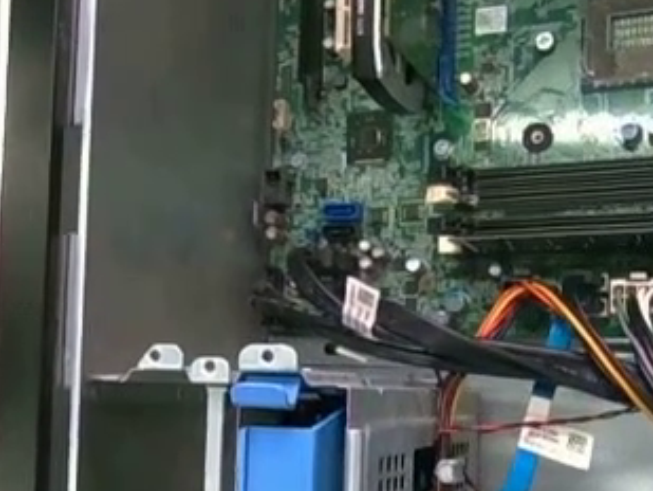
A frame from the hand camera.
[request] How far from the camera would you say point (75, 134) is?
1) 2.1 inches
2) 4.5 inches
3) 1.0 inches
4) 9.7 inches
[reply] 4
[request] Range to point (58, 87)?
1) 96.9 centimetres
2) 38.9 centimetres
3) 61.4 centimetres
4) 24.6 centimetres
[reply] 4
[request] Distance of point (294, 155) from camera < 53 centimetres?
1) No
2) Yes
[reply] 2
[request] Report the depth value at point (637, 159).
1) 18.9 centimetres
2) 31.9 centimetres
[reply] 2
